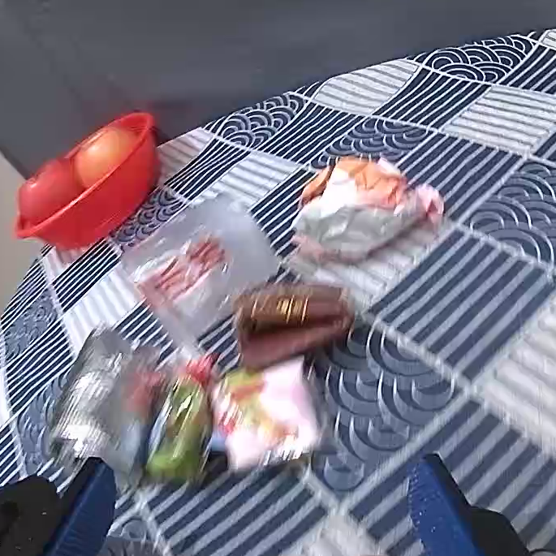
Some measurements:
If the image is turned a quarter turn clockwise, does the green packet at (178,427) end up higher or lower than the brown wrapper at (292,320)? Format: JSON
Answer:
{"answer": "higher"}
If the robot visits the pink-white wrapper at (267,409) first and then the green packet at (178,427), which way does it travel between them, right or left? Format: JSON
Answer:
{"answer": "left"}
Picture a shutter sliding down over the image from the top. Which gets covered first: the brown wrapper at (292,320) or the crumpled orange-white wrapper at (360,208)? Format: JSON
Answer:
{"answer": "the crumpled orange-white wrapper"}
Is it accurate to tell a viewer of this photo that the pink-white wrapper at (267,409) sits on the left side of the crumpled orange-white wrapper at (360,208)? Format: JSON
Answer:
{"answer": "yes"}
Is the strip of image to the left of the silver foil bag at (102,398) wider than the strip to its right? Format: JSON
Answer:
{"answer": "no"}
